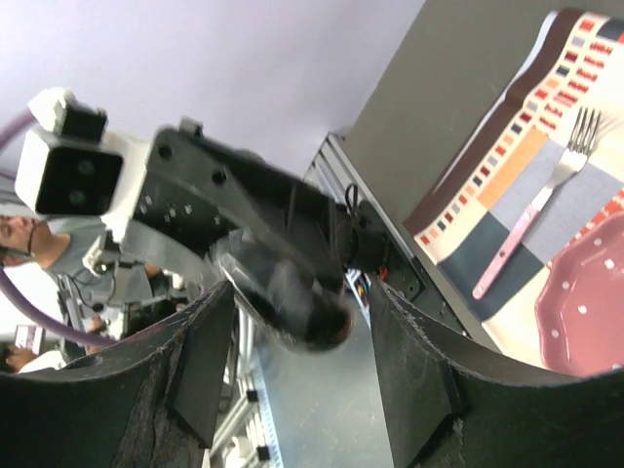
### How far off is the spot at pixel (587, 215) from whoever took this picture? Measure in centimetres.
35.0 centimetres

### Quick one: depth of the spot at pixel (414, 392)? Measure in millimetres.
89 millimetres

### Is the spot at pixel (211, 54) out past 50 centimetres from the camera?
yes

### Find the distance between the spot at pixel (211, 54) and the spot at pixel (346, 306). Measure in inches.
23.2 inches

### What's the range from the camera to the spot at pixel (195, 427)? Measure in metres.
0.096 metres

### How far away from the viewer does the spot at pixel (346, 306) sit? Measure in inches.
5.9 inches

